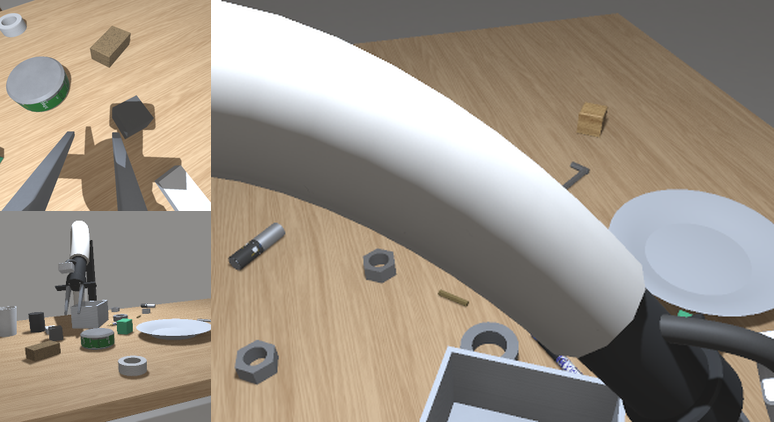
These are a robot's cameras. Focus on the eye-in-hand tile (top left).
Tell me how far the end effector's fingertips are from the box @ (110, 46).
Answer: About 0.163 meters.
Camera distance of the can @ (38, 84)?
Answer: About 0.187 meters.
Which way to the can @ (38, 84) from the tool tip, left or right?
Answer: Left.
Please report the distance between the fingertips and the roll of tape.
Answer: About 0.295 meters.
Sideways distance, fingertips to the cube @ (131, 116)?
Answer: Right 0.042 meters.
